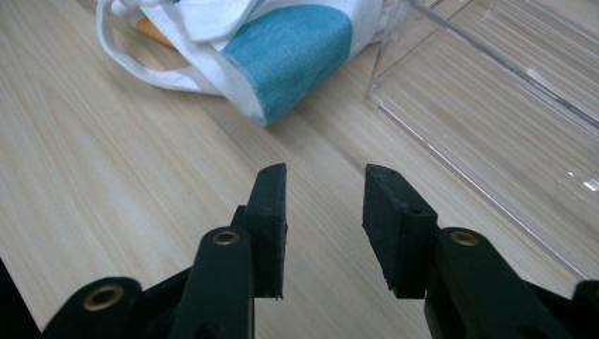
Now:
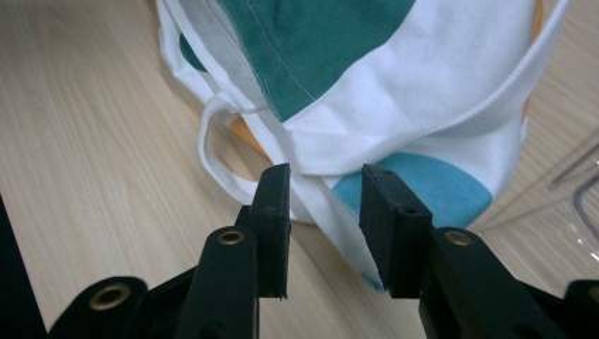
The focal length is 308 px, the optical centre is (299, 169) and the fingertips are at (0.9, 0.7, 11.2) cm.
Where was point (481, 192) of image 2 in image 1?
[340, 18]
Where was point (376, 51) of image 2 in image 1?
out of view
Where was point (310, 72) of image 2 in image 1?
out of view
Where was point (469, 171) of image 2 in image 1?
[332, 4]
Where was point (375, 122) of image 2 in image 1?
out of view
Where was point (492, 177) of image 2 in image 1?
[349, 3]
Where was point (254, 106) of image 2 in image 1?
out of view
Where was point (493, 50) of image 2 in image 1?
out of view
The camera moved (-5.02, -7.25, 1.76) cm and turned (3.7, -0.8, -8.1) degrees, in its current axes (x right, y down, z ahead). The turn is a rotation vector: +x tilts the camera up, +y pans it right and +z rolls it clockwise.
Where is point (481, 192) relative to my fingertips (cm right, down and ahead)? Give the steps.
Match in image 1: (340, 18)
Lens distortion: small
Corrected for the turn = (340, 18) rotated by (-3.7, 0.8, 8.1) degrees = (362, 49)
Shift in y = 49 − 192 = -143 px
Pixels from centre = 49 − 169 = -120 px
Depth = (focal length × move down − pixels from centre × move ahead) ÷ shift = (308 × (-7.25) − (-120) × 1.76) ÷ (-143) = (-2233 − (-211.2)) ÷ (-143) = -2021.8 ÷ (-143) = 14.1 cm
Right of the camera = (x − centre x) × depth ÷ focal length = (481 − 299) × 14.1 ÷ 308 = 8.3 cm
Down from the camera = (y − centre y) × depth ÷ focal length = (192 − 169) × 14.1 ÷ 308 = 1.1 cm
From the fingertips = (right, down, depth) − fingertips = (8.3, 1.1, 14.1) − (0.9, 0.7, 11.2) = (7.4, 0.4, 2.9) cm
Between the fingers? no
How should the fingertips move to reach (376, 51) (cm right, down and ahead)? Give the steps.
Match in image 1: out of view, so can't triangulate
Estimated depth ≈ 17.8 cm
Right of the camera = (x − centre x) × depth ÷ focal length = (376 − 299) × 17.8 ÷ 308 = 4.5 cm
Down from the camera = (y − centre y) × depth ÷ focal length = (51 − 169) × 17.8 ÷ 308 = -6.8 cm
From the fingertips = (right, down, depth) − fingertips = (4.5, -6.8, 17.8) − (0.9, 0.7, 11.2) = (3.6, -7.5, 6.6) cm
Between the fingers? no
